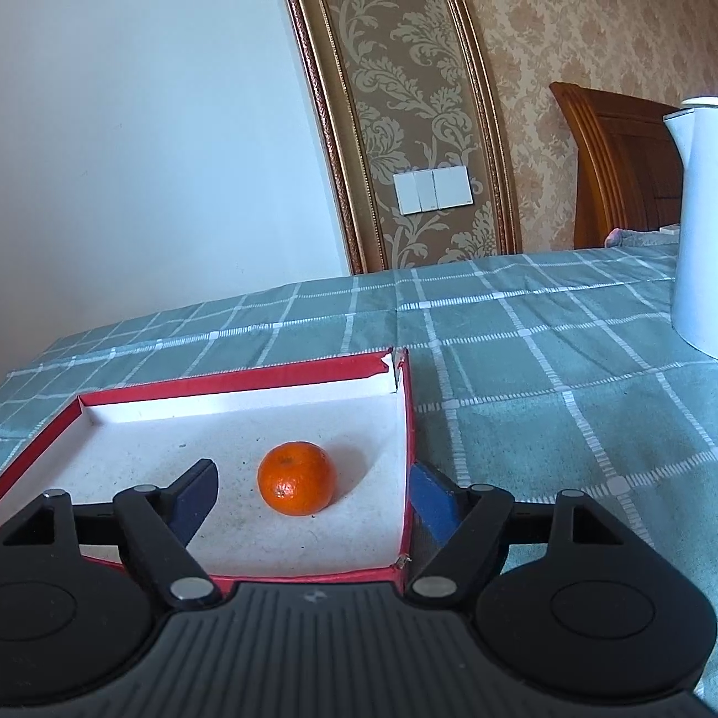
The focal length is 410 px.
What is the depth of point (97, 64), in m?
0.667
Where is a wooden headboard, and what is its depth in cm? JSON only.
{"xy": [629, 185], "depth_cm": 75.5}
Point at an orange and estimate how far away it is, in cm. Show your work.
Position in the image: (297, 474)
Edge pixels: (257, 478), (336, 478)
Size in the image = 336 - 257 = 79 px
Real size ~ 4.4 cm
Distance from the camera = focal length * real size / size in the image = 410 * 4.4 / 79 = 22.8 cm
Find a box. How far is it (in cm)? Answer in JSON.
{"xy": [114, 439], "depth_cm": 34.6}
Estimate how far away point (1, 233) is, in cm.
79.3
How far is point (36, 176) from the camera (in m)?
0.755
